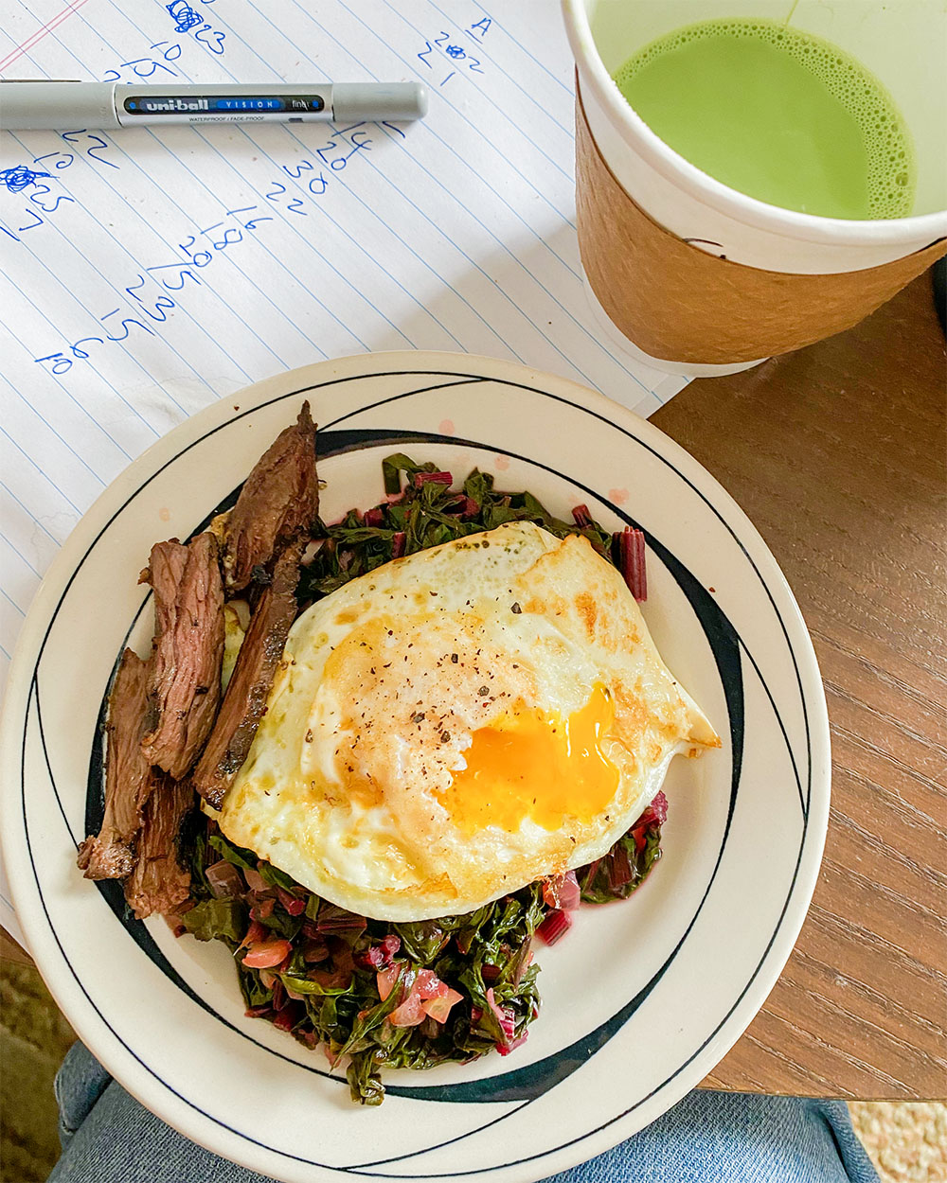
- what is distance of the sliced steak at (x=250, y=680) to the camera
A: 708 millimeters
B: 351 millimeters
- B: 351 millimeters
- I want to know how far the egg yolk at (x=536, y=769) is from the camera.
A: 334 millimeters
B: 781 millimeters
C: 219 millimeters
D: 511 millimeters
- A: 334 millimeters
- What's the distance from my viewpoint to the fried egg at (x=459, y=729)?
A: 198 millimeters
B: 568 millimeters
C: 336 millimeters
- C: 336 millimeters
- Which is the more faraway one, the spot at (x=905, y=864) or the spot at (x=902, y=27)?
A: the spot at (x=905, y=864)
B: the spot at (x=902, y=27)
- A: the spot at (x=905, y=864)
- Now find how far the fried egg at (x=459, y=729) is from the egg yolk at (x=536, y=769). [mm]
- 22 millimeters
